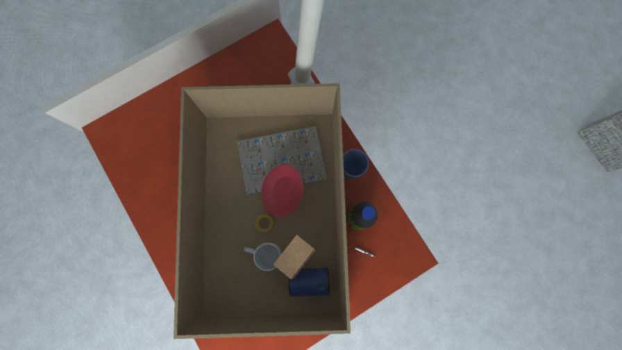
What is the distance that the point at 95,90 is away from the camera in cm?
106.8

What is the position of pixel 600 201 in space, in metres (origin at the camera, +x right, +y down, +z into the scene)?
(1.392, 0.128, 1.857)

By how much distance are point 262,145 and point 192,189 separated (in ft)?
0.829

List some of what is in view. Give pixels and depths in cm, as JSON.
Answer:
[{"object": "bottle", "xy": [362, 216], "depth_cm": 95.1}, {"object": "can", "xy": [309, 282], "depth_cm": 103.2}, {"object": "plate", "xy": [282, 190], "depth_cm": 111.3}, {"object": "cup", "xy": [355, 163], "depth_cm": 115.9}]

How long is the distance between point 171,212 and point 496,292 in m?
1.483

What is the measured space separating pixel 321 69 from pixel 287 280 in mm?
1210

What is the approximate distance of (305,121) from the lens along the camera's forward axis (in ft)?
3.893

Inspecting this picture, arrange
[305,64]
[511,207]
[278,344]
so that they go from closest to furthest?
1. [305,64]
2. [278,344]
3. [511,207]

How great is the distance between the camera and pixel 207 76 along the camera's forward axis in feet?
3.983

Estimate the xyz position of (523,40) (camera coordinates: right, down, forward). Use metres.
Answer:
(1.101, -0.695, 2.001)

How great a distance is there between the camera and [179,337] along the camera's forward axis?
2.861 ft

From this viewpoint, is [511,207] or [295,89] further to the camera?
[511,207]

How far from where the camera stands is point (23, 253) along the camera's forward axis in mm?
1806

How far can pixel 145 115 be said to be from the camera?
3.909 ft

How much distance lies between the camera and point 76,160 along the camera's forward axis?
6.180ft

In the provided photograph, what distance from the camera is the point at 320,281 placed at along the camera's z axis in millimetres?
1033

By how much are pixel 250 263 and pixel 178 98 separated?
55.2cm

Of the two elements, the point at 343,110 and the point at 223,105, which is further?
the point at 343,110
